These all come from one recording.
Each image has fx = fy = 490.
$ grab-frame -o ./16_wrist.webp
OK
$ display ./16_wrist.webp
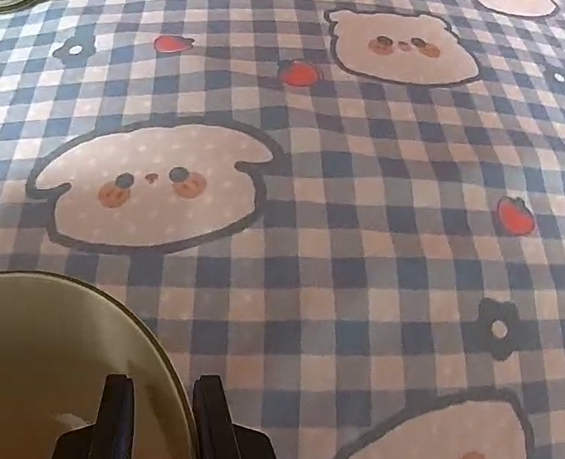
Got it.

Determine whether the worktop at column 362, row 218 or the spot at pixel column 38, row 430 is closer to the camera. the spot at pixel column 38, row 430
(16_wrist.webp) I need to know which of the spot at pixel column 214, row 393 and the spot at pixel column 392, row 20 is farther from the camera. the spot at pixel column 392, row 20
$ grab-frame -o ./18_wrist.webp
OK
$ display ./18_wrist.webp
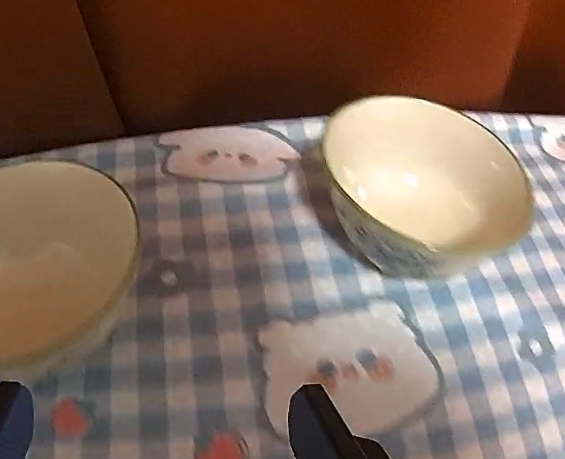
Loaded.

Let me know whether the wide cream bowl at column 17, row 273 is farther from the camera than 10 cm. yes
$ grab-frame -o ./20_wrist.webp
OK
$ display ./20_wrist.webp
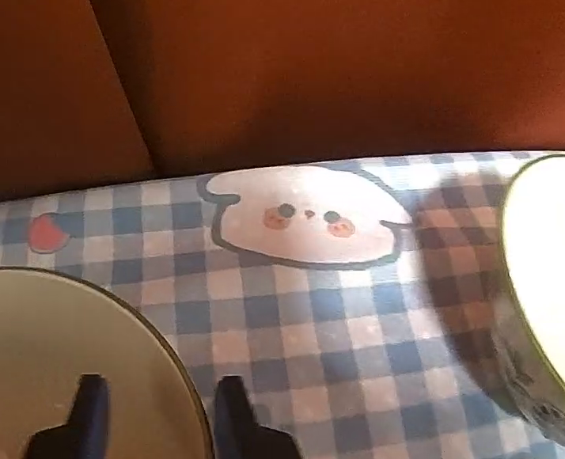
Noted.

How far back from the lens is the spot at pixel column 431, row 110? roughly 25.4 cm
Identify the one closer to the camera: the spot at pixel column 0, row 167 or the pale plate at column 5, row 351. the pale plate at column 5, row 351
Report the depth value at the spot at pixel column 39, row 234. roughly 22.2 cm
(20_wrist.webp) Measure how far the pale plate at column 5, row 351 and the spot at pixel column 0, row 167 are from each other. roughly 12.2 cm
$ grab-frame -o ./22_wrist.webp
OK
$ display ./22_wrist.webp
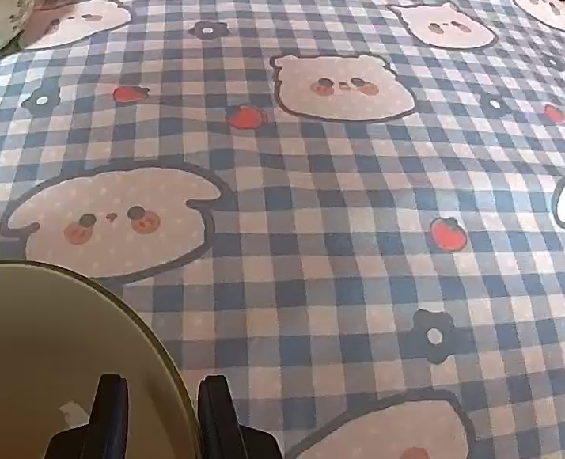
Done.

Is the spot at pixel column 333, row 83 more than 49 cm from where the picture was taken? no
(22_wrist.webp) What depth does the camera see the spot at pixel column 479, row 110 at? roughly 34.5 cm
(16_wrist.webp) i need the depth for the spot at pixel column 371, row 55 roughly 29.0 cm
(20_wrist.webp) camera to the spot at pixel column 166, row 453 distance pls roughly 10.5 cm
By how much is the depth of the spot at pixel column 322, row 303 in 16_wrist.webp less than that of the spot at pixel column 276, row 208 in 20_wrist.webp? 4.0 cm
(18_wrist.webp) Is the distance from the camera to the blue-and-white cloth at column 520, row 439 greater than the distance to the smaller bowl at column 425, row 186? no
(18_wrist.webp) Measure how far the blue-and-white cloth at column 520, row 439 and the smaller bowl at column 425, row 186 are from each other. roughly 16.5 cm
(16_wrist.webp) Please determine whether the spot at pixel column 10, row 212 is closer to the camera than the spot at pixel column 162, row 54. yes
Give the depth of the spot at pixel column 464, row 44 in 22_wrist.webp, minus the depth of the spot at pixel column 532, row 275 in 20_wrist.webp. 21.4 cm
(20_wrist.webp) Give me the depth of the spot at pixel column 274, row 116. roughly 24.0 cm
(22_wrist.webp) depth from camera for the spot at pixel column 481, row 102 roughly 35.1 cm
